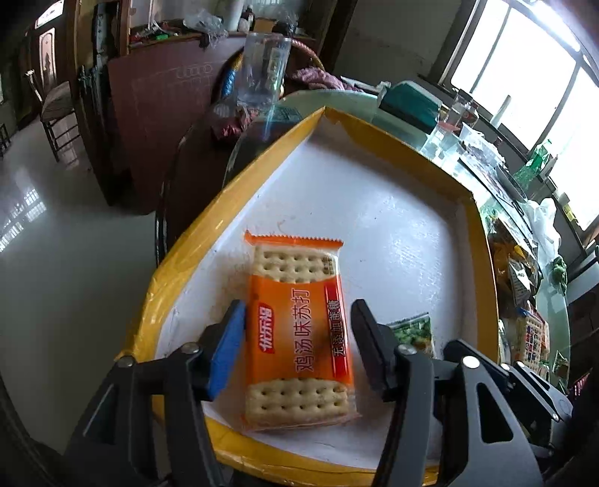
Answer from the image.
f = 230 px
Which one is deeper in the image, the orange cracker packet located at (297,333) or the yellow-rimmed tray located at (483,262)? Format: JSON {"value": "yellow-rimmed tray"}
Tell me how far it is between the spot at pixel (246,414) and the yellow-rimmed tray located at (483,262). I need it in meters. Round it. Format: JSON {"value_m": 0.23}
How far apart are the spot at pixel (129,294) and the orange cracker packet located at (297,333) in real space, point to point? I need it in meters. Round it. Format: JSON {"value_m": 1.00}
